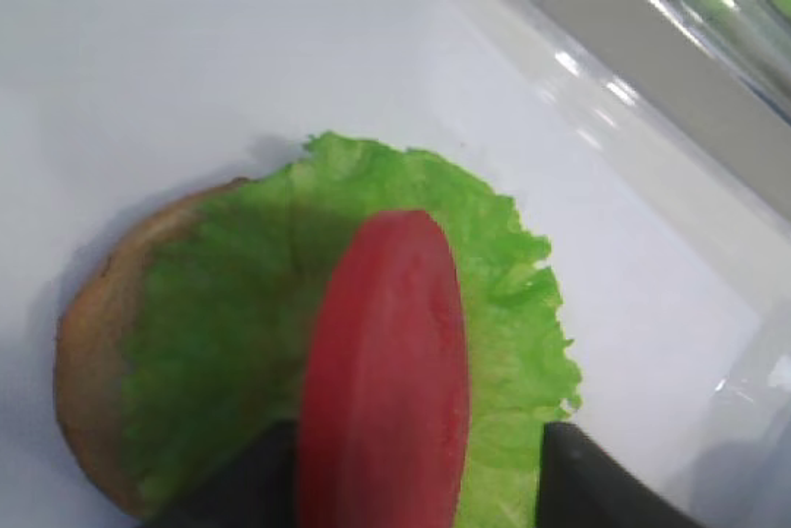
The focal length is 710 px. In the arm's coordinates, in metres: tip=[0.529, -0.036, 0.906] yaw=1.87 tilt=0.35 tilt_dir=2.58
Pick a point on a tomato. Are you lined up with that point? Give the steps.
Tomato: at (385, 417)
Where the gripper would land: (351, 381)
Gap right in the image ≈ -0.009 m, after correcting for the viewing angle (in raw pixels, the point is right of the landing spot)
Gap up in the image ≈ 0.013 m, after correcting for the viewing angle (in raw pixels, the point is below the landing spot)
Image right, in the arm's axes = (cos(yaw), sin(yaw)) = (cos(1.87), sin(1.87)) = (-0.295, 0.956)
Image up, in the arm's axes = (-sin(yaw), cos(yaw)) = (-0.956, -0.295)
Move = gap right · image right + gap up · image up = -0.009 · (-0.295, 0.956) + 0.013 · (-0.956, -0.295) = (-0.010, -0.012) m
Goal = tip + move = (0.529, -0.036) + (-0.010, -0.012) = (0.519, -0.048) m
Distance to move = √((-0.010)² + (-0.012)²) = 0.016 m
Lined up (within 0.02 m)? 0.016 < 0.02, so yes
